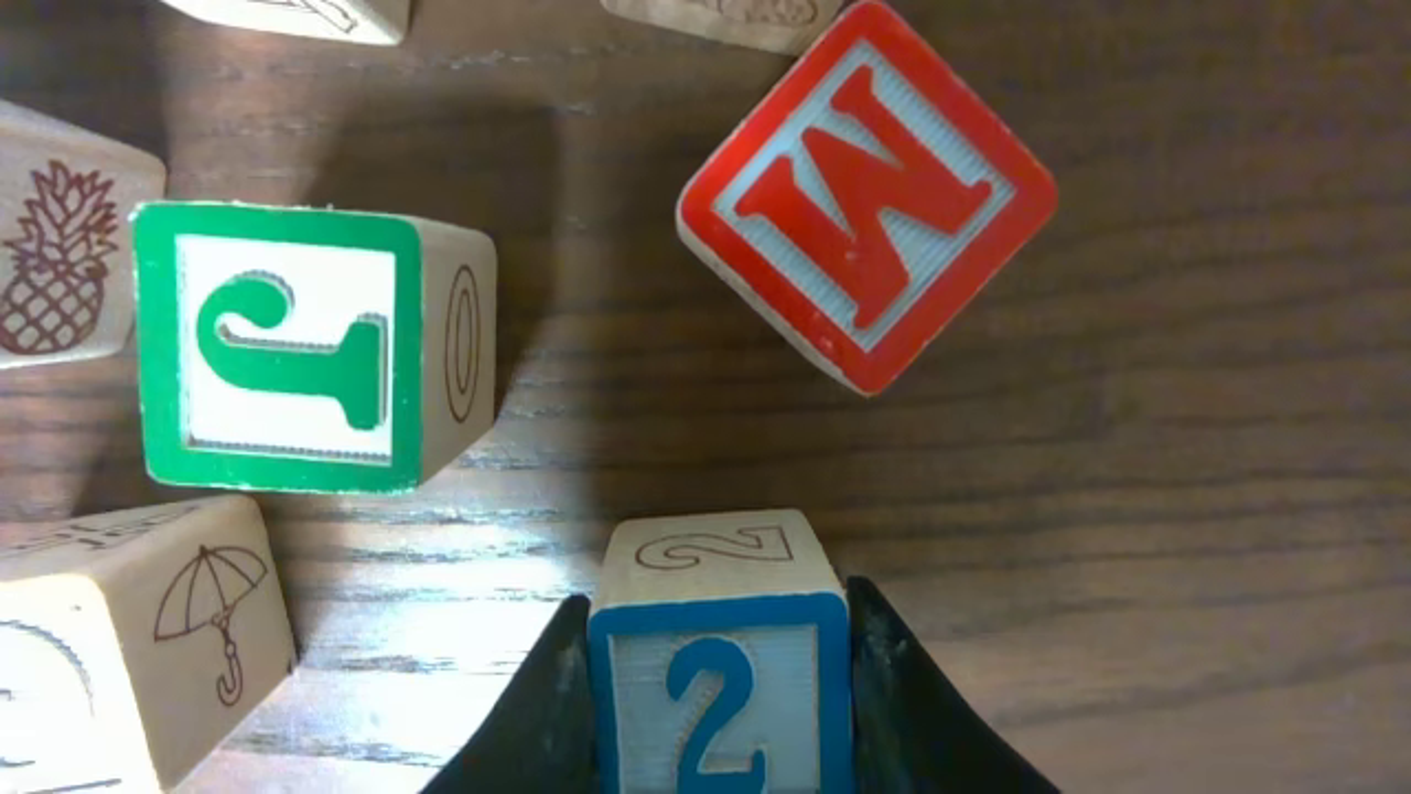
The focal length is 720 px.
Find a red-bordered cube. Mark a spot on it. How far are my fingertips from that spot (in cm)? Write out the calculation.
Where the fingertips would meet: pixel (696, 656), depth: about 9.5 cm
Red-bordered cube: pixel (869, 197), depth: about 7.4 cm
Forward = object depth - fingertip depth = 7.4 - 9.5 = -2.1 cm
Right of the fingertips: about 1.8 cm
Down from the fingertips: about -5.5 cm
Total distance = sqrt(forward^2 + right^2 + down^2) = sqrt((-2.1)^2 + 1.8^2 + (-5.5)^2) = 6.2 cm
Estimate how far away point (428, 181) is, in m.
0.10
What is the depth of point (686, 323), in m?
0.11
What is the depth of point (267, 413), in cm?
7.6
